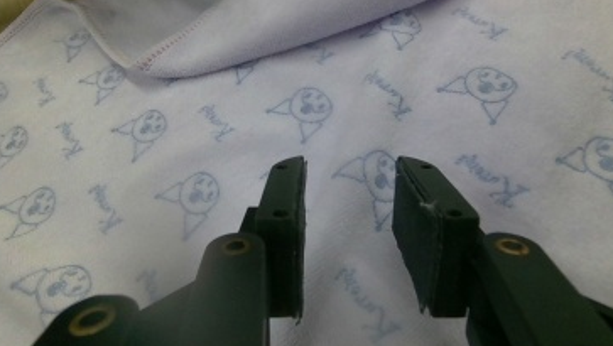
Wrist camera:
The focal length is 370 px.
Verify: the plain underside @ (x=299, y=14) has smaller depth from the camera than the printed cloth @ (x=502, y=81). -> no
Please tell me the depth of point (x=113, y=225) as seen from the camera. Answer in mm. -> That's 155 millimetres.
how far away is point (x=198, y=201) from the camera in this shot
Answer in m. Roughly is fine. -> 0.15 metres or so.
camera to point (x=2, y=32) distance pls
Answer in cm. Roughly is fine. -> That's 27 centimetres.
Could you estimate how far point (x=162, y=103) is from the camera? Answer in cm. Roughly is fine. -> 19 centimetres or so.
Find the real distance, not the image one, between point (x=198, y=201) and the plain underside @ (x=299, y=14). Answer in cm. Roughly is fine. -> Around 10 centimetres, point to point.
